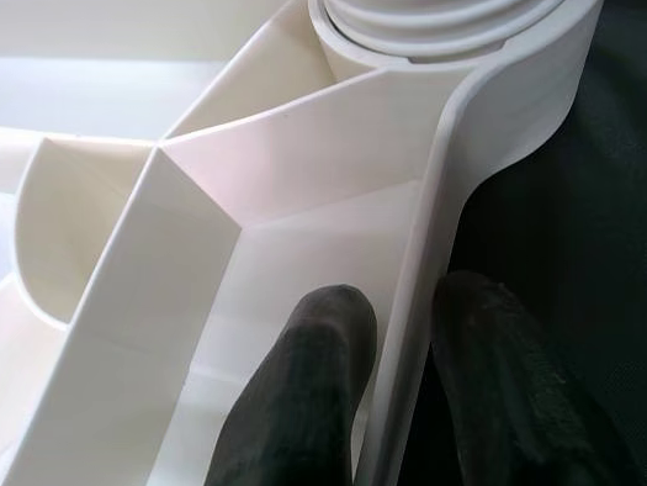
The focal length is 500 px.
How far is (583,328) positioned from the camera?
4.69 inches

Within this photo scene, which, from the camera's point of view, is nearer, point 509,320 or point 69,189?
point 509,320

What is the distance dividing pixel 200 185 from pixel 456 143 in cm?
7.9

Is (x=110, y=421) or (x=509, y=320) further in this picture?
(x=110, y=421)

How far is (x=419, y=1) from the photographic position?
9.8cm

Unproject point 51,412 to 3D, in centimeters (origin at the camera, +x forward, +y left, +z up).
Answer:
(11.2, 5.9, -3.7)

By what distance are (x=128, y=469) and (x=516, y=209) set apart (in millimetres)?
124

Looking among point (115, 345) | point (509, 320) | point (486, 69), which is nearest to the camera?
point (509, 320)

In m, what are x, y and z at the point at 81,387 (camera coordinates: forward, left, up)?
(0.118, 0.055, -0.033)

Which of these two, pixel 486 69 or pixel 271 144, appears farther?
pixel 271 144

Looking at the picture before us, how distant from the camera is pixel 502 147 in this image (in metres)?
0.13

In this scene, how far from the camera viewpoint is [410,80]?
0.355 ft

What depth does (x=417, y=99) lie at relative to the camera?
11.2cm

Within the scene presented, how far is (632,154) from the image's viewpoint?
134 mm

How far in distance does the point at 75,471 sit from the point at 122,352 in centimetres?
2.8

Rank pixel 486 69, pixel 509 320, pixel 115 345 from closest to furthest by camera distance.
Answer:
pixel 509 320, pixel 486 69, pixel 115 345

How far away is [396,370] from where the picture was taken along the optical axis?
77mm

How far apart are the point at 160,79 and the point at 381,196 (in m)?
0.12

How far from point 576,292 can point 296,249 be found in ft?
0.25

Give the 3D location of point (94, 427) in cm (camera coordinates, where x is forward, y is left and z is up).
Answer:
(12.0, 5.4, -4.3)

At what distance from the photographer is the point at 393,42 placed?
0.358 ft

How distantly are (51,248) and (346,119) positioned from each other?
0.09m

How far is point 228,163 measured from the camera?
0.458 ft
